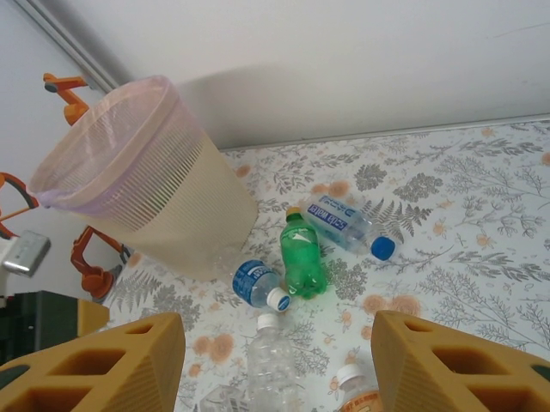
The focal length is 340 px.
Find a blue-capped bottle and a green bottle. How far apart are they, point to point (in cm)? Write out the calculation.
Blue-capped bottle: at (339, 222), depth: about 50.9 cm
Green bottle: at (306, 279), depth: about 48.7 cm
Gap in the image plane: about 9.5 cm
Depth gap = 50.9 - 48.7 = 2.2 cm
Distance = sqrt(gap in the image plane^2 + depth gap^2) = sqrt(9.5^2 + 2.2^2) = 9.8 cm
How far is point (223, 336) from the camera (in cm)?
55.6
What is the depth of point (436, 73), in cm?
57.0
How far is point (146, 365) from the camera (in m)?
0.070
